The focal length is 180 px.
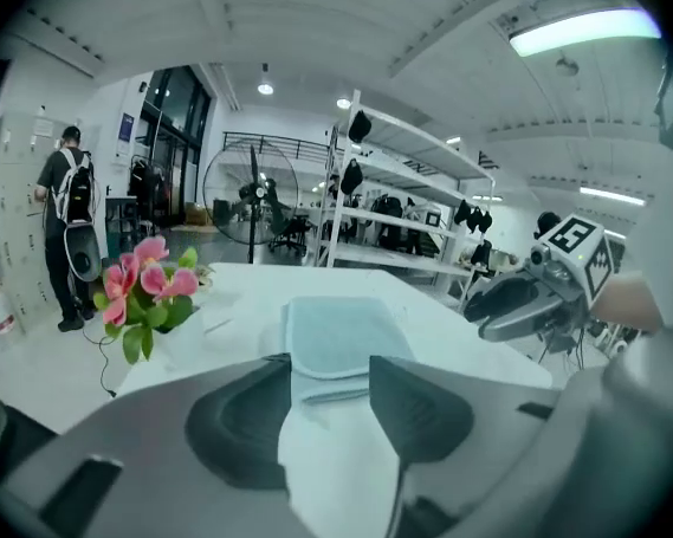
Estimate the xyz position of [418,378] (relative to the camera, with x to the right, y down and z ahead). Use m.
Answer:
(0.033, 0.044, 0.062)

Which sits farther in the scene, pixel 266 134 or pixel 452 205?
pixel 266 134

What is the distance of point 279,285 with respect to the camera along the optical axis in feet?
1.527

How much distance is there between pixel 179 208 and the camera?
3764mm

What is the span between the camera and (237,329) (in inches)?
10.45

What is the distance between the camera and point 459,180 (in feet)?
7.231

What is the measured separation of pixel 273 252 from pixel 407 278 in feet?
7.243

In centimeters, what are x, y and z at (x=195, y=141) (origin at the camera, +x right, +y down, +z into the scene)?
(-412.5, -384.1, 375.9)

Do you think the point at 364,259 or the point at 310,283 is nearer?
the point at 310,283

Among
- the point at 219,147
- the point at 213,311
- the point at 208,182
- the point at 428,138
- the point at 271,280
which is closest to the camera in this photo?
the point at 213,311

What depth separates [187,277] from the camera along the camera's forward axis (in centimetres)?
15.2

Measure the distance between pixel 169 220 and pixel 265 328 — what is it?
206.04 inches

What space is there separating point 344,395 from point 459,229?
9.009 ft

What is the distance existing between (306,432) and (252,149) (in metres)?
1.458

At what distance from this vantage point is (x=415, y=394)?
59mm

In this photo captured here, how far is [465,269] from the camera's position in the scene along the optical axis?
214.5cm

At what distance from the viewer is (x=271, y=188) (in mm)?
1319

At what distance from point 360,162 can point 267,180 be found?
0.730 meters

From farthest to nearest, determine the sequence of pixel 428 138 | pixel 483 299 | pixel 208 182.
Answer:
pixel 428 138 > pixel 208 182 > pixel 483 299

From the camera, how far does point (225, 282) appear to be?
42.0 cm

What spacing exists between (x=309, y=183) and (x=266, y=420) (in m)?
7.205

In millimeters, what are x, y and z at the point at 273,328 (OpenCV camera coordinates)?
(-109, 103, 292)

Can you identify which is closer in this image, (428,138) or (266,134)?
(428,138)
